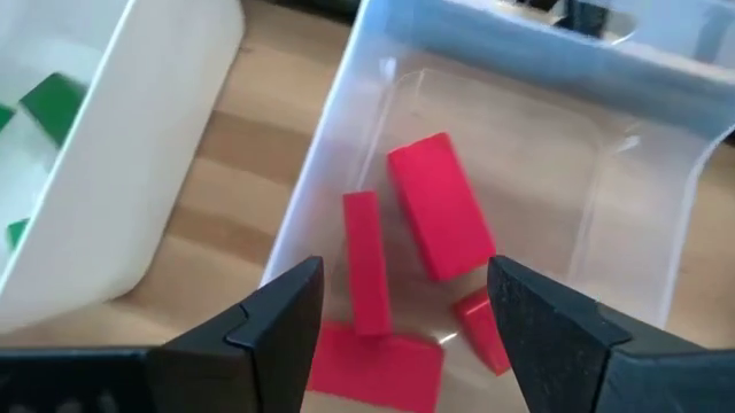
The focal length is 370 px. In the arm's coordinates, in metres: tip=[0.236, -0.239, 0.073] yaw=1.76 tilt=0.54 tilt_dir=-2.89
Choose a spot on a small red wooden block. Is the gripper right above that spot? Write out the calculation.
Small red wooden block: at (365, 257)
Going straight down, the gripper lands at: (401, 272)
Error right in the picture: about -0.016 m
Error up in the picture: about 0.006 m
Picture right, in the arm's axes = (cos(yaw), sin(yaw)) = (cos(1.76), sin(1.76)) = (-0.188, 0.982)
Picture up, in the arm's axes = (-sin(yaw), cos(yaw)) = (-0.982, -0.188)
Move = error right * picture right + error up * picture up = -0.016 * (-0.188, 0.982) + 0.006 * (-0.982, -0.188) = (-0.003, -0.017) m
Target = tip + move = (0.236, -0.239) + (-0.003, -0.017) = (0.233, -0.256) m
Length of the move = sqrt((-0.003)^2 + (-0.017)^2) = 0.017 m
Lined up (within 0.02 m)? 0.017 < 0.02, so yes
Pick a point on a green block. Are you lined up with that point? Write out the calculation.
Green block: at (52, 102)
Going straight down, the gripper lands at: (401, 272)
Error right in the picture: about -0.174 m
Error up in the picture: about 0.082 m
Picture right, in the arm's axes = (cos(yaw), sin(yaw)) = (cos(1.76), sin(1.76)) = (-0.188, 0.982)
Picture up, in the arm's axes = (-sin(yaw), cos(yaw)) = (-0.982, -0.188)
Move = error right * picture right + error up * picture up = -0.174 * (-0.188, 0.982) + 0.082 * (-0.982, -0.188) = (-0.048, -0.186) m
Target = tip + move = (0.236, -0.239) + (-0.048, -0.186) = (0.188, -0.425) m
Length of the move = sqrt((-0.048)^2 + (-0.186)^2) = 0.192 m
Lined up (within 0.02 m)? 0.192 >= 0.02, so no
